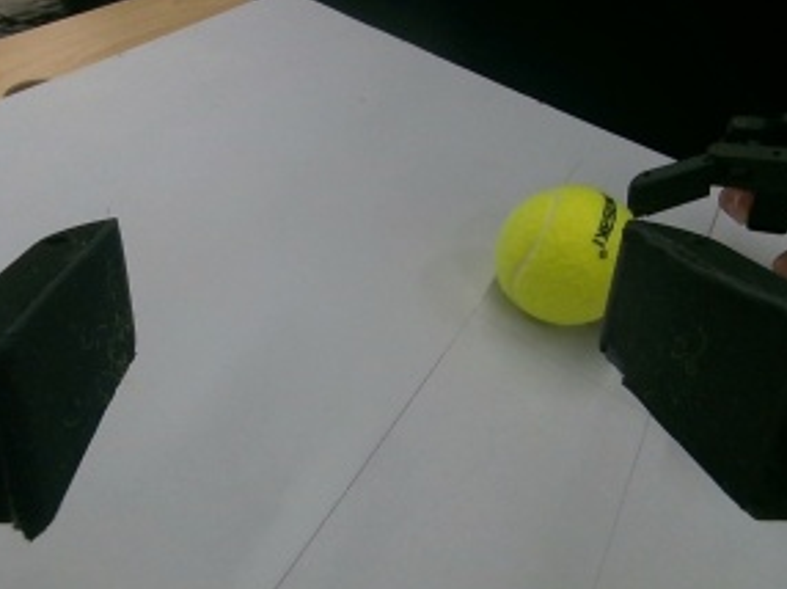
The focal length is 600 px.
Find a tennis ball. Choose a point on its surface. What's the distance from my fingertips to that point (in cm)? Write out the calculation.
Where the fingertips would meet: at (356, 279), depth: about 10.8 cm
Tennis ball: at (562, 254), depth: about 26.0 cm
Ahead = object depth - fingertip depth = 26.0 - 10.8 = 15.2 cm
Right of the fingertips: about 9.7 cm
Down from the fingertips: about -1.8 cm
Distance = sqrt(ahead^2 + right^2 + down^2) = sqrt(15.2^2 + 9.7^2 + (-1.8)^2) = 18.1 cm
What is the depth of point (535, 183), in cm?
39.0
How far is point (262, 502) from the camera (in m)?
0.215
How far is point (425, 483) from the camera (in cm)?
23.1
